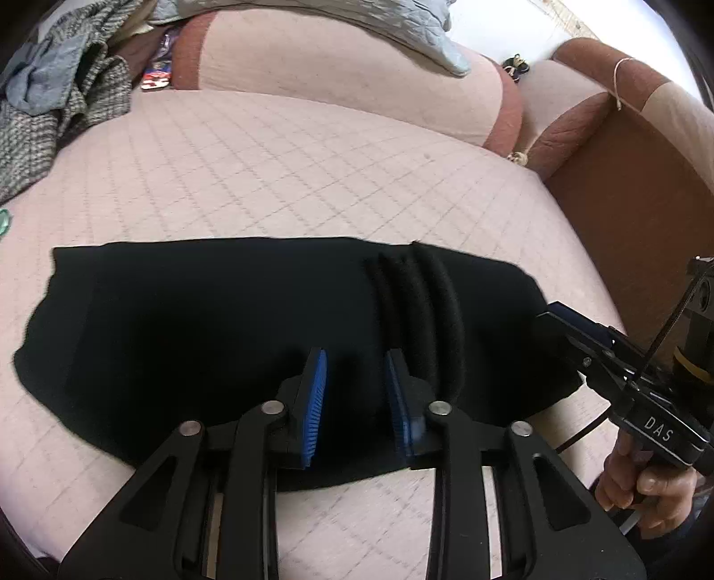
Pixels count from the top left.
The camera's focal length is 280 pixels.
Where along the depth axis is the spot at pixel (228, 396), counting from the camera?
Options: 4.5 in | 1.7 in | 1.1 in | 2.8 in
4.5 in
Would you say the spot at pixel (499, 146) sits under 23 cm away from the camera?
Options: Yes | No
No
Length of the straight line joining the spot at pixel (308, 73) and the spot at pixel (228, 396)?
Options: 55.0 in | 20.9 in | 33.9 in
20.9 in
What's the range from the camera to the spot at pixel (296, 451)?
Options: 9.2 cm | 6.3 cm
6.3 cm
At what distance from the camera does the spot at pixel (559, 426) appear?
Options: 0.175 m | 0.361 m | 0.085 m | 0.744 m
0.175 m
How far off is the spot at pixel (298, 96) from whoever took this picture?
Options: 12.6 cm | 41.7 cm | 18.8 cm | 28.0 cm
41.7 cm
